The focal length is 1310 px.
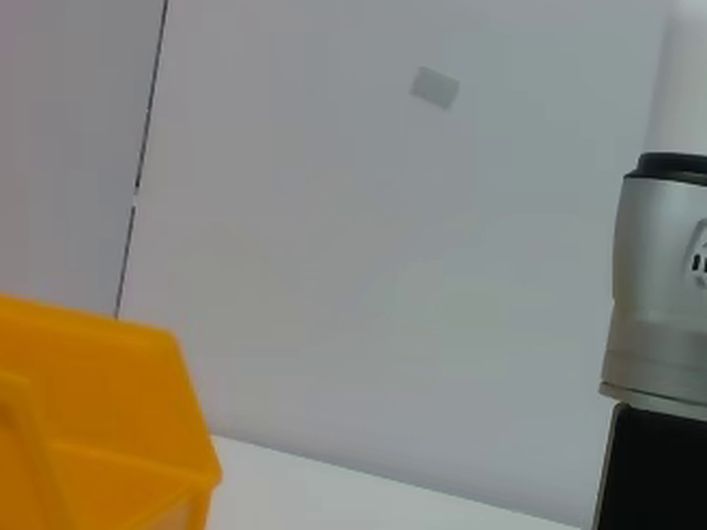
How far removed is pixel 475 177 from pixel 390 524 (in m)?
0.237

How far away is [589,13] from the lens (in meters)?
0.835

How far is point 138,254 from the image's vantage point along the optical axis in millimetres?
935

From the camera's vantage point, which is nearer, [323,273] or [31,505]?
[31,505]

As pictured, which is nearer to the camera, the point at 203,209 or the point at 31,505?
the point at 31,505

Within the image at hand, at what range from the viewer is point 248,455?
0.879m

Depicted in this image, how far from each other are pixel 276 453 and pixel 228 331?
0.093 metres

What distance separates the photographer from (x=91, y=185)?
0.881 m

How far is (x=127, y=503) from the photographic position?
0.600 meters

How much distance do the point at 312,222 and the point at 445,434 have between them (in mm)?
171

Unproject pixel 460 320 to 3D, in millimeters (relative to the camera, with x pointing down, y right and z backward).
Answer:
(38, 72, -874)

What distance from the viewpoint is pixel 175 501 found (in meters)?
0.561

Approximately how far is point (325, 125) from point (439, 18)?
105 millimetres

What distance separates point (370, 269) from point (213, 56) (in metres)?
0.182

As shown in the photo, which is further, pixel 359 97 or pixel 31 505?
pixel 359 97

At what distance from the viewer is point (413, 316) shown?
88.3 centimetres

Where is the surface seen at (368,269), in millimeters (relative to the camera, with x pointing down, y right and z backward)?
(3, 10, -889)

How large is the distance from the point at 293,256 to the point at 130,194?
126 millimetres

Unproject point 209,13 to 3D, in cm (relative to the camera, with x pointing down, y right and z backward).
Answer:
(-17.2, -9.8, -90.4)

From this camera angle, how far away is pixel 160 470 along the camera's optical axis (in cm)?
60.1

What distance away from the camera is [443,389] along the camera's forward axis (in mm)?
880
